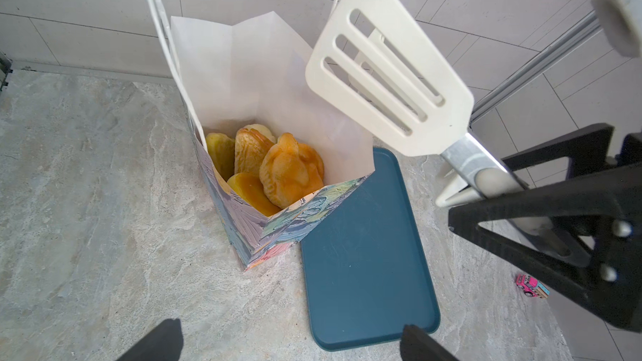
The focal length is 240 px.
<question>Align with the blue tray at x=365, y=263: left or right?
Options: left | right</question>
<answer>right</answer>
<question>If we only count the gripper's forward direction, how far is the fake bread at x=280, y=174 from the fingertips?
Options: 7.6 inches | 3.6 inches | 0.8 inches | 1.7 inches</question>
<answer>7.6 inches</answer>
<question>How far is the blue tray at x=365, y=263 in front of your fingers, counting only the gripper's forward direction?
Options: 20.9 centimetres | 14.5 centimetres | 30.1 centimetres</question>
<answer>30.1 centimetres</answer>
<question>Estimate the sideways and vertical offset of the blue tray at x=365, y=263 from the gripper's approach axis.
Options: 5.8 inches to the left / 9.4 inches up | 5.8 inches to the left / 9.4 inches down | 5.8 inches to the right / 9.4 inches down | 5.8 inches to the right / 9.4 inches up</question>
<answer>5.8 inches to the right / 9.4 inches down</answer>
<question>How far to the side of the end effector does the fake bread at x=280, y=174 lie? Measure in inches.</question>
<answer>0.4 inches to the left.</answer>
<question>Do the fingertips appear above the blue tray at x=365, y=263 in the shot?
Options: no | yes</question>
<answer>no</answer>
